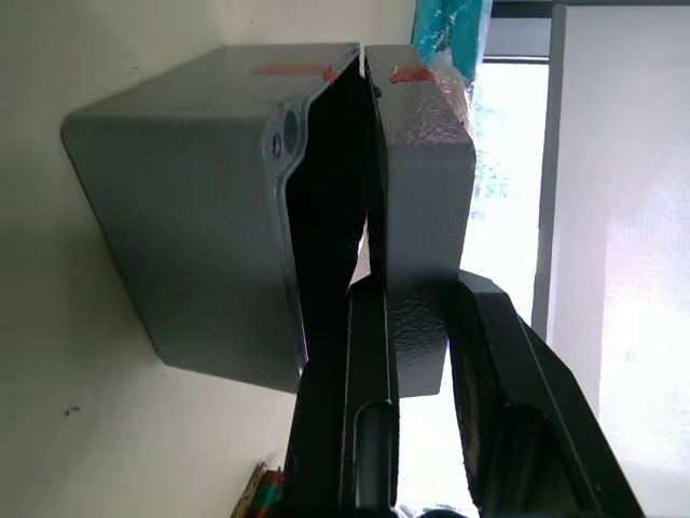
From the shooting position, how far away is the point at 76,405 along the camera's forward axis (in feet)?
0.287

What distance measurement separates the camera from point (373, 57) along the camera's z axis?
130mm

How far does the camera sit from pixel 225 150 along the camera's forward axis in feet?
0.237

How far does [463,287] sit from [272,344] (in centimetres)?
4.6

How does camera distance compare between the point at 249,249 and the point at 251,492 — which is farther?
the point at 251,492

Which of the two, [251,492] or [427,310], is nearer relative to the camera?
[427,310]

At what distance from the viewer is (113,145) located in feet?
0.251

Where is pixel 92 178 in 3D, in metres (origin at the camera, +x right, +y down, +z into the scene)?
(-0.049, -0.015, 0.082)

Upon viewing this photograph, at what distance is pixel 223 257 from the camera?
0.284ft

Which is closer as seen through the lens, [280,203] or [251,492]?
[280,203]

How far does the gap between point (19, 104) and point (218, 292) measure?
0.159 ft

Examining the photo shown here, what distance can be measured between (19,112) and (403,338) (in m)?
0.084

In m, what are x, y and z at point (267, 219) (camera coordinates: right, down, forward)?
(-0.014, -0.007, 0.079)

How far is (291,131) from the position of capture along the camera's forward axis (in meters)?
0.080

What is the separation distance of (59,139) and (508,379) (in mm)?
88

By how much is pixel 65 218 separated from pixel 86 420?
0.044 meters

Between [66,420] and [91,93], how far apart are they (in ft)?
0.216

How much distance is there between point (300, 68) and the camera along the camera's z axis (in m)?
0.101

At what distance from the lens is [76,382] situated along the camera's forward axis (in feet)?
0.285

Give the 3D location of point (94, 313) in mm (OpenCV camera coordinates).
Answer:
(-54, 12, 90)

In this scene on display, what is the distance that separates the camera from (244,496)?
19.2cm
